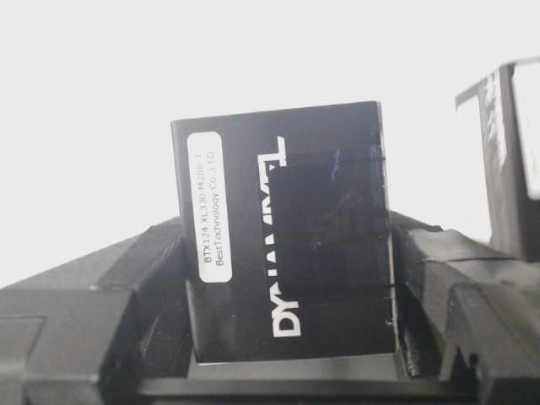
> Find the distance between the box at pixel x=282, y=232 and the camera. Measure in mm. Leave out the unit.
125
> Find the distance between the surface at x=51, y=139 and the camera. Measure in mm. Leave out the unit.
310
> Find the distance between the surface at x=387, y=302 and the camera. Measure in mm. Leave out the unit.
125
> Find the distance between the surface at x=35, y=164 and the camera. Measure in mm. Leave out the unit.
311
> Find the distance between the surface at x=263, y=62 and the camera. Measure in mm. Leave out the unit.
301
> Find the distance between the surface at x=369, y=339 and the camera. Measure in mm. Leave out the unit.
127
